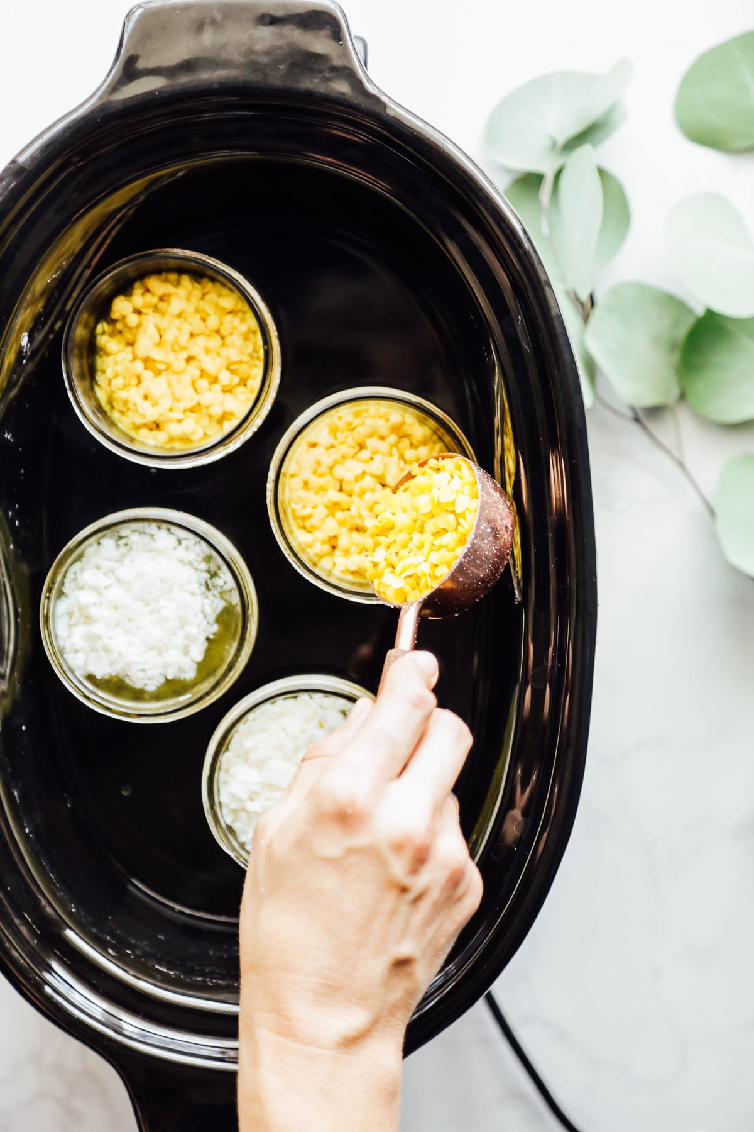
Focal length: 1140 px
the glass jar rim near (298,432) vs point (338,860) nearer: point (338,860)
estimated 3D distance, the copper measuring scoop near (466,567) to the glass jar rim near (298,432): 91 millimetres
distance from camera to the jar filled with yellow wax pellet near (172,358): 416 millimetres
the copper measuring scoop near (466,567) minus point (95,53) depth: -76 millimetres
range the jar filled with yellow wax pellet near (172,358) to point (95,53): 132 millimetres
